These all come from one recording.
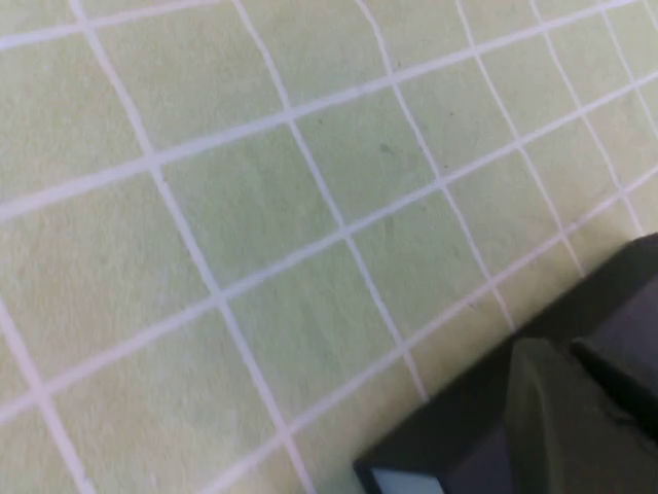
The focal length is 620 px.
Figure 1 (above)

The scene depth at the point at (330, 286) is 0.21 m.
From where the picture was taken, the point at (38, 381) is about 0.16 m away.
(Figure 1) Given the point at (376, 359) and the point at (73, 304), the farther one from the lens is the point at (376, 359).
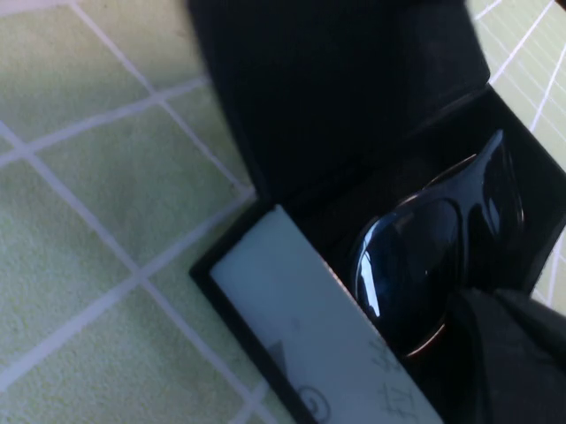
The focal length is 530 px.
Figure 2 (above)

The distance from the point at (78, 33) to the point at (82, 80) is 0.02 m.
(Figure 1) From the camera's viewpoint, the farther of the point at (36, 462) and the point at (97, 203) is the point at (97, 203).
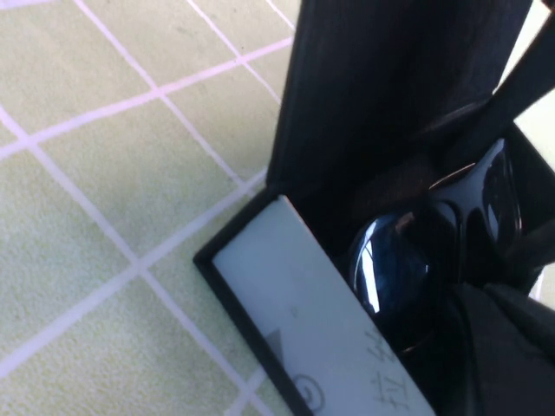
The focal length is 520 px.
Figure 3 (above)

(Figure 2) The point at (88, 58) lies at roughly 0.15 m from the camera.
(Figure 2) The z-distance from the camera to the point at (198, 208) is 0.15 m.
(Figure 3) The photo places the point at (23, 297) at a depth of 0.13 m.
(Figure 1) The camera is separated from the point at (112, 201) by 0.18 m.
